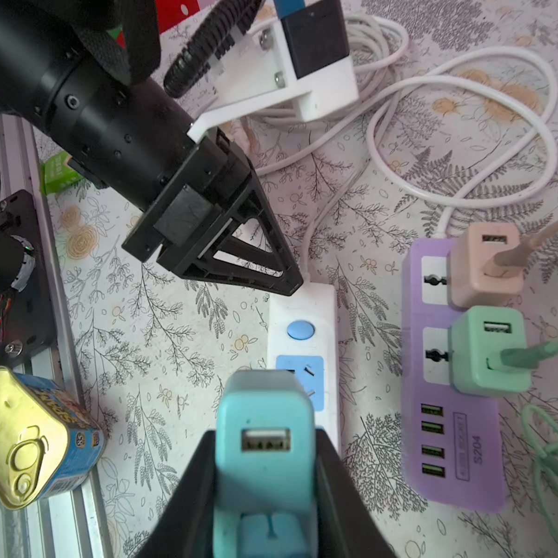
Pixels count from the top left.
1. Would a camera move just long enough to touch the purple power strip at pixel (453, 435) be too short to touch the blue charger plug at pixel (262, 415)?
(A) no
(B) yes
(A) no
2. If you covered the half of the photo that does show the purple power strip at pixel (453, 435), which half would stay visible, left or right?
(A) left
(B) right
(A) left
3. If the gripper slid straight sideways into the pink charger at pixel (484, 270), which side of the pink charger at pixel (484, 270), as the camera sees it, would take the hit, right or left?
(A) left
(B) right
(A) left
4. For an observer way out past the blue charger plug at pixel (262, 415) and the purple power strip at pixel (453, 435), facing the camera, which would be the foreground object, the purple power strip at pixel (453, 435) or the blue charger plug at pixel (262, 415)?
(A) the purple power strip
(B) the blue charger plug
(A) the purple power strip
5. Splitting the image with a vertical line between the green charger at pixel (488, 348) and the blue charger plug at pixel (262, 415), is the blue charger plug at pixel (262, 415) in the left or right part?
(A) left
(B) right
(A) left
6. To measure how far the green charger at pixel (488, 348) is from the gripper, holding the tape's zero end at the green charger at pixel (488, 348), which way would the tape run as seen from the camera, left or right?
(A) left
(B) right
(A) left
